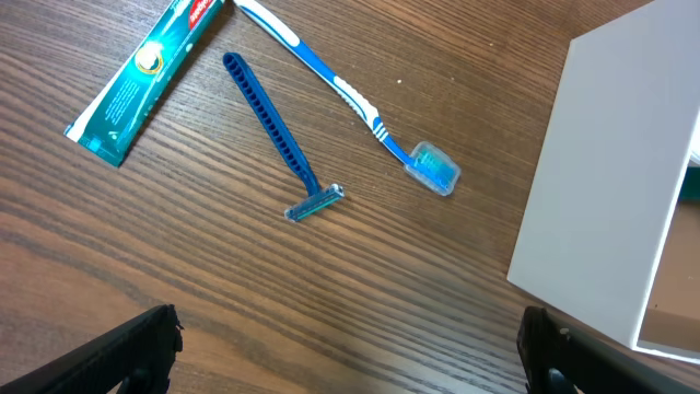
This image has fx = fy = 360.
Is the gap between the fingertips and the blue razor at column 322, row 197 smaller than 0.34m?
Yes
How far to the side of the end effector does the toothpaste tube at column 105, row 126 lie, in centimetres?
14.9cm to the left, approximately.
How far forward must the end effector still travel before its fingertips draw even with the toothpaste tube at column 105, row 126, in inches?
5.5in along the approach axis.
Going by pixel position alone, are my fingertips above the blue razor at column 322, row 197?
No.
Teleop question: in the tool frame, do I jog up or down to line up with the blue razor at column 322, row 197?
The gripper should go down.
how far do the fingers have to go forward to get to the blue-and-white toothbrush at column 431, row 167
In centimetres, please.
The blue-and-white toothbrush at column 431, row 167 is 15.4cm ahead.
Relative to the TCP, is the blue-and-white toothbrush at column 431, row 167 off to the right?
Yes
